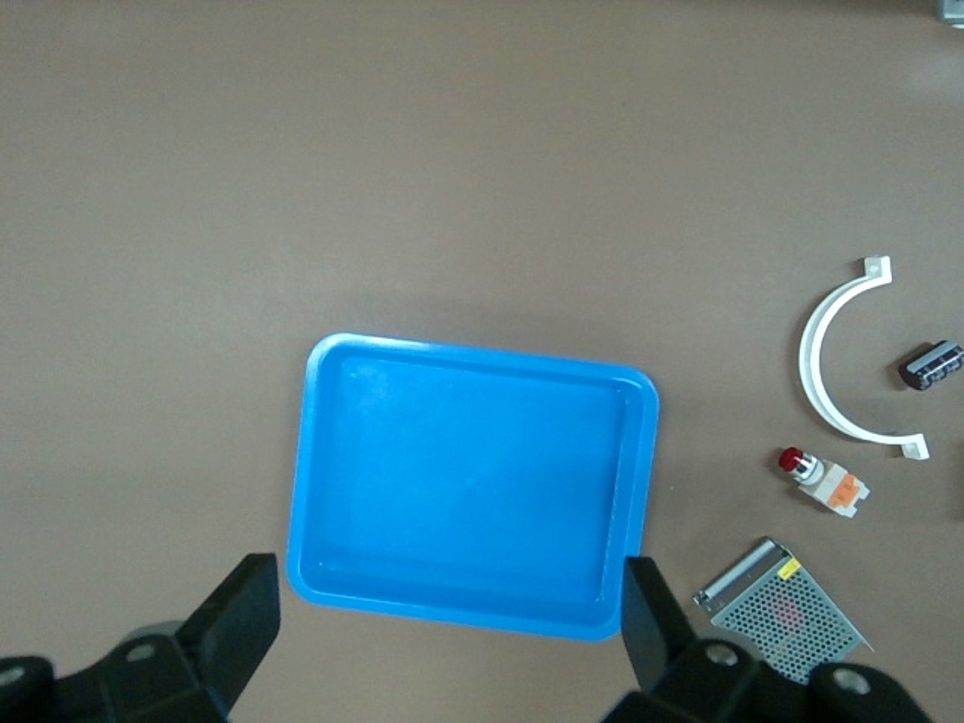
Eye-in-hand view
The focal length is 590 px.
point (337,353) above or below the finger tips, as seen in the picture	Above.
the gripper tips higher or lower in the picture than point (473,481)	Lower.
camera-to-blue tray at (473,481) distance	57.9 centimeters.
